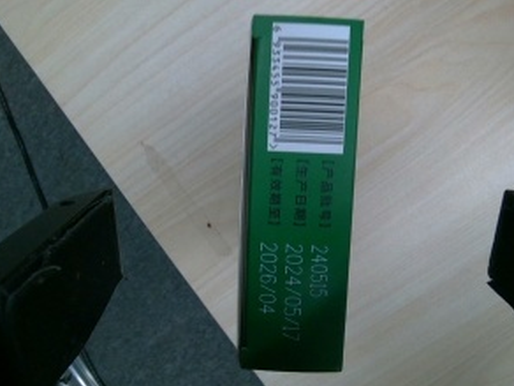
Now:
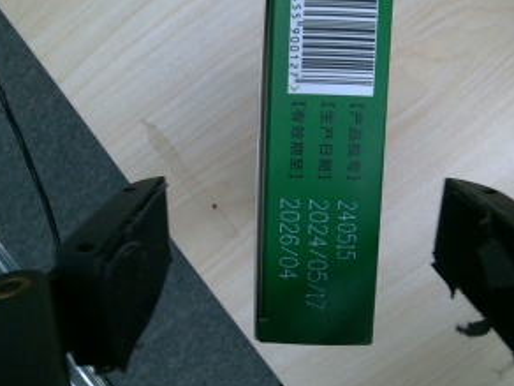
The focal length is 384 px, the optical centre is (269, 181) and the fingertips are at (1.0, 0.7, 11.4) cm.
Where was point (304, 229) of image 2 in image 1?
[281, 269]
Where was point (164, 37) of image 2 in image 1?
[163, 64]
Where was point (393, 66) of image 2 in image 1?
[377, 98]
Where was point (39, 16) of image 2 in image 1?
[45, 42]
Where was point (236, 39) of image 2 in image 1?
[231, 67]
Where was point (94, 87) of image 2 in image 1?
[95, 111]
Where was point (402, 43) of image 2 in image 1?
[388, 73]
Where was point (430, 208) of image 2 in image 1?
[414, 230]
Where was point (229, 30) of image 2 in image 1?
[224, 59]
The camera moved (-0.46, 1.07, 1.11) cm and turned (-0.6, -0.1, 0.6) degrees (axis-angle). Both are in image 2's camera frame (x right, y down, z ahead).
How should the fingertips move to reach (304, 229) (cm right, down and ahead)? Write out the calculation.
Match in image 1: (281, 269)
Lens distortion: small
Without the rotation = (281, 269) rotated by (0.6, 0.1, -0.6) degrees = (283, 265)
Shift in y = 265 - 229 = 36 px
Pixels from centre = 265 - 181 = 84 px
Depth = (focal length · move down - pixels from centre · move ahead) / shift = (384 · 1.07 - 84 · 1.11) / 36 = (410.88 - 93.24) / 36 = 317.64 / 36 = 8.8 cm
Right of the camera = (x - centre x) · depth / focal length = (304 - 269) · 8.8 / 384 = 0.8 cm
Down from the camera = (y - centre y) · depth / focal length = (229 - 181) · 8.8 / 384 = 1.1 cm
Offset = (right, down, depth) - fingertips = (0.8, 1.1, 8.8) - (1.0, 0.7, 11.4) = (-0.2, 0.4, -2.6) cm
Between the fingers? maybe
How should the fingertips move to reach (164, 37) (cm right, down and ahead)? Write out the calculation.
Match in image 1: (163, 64)
Lens distortion: small
Without the rotation = (163, 64) rotated by (0.6, 0.1, -0.6) degrees = (162, 61)
Shift in y = 61 - 37 = 24 px
Pixels from centre = 61 - 181 = -120 px
Depth = (focal length · move down - pixels from centre · move ahead) / shift = (384 · 1.07 - (-120) · 1.11) / 24 = (410.88 - (-133.2)) / 24 = 544.08 / 24 = 22.7 cm
Right of the camera = (x - centre x) · depth / focal length = (164 - 269) · 22.7 / 384 = -6.2 cm
Down from the camera = (y - centre y) · depth / focal length = (37 - 181) · 22.7 / 384 = -8.5 cm
Offset = (right, down, depth) - fingertips = (-6.2, -8.5, 22.7) - (1.0, 0.7, 11.4) = (-7.2, -9.2, 11.3) cm
Between the fingers? no
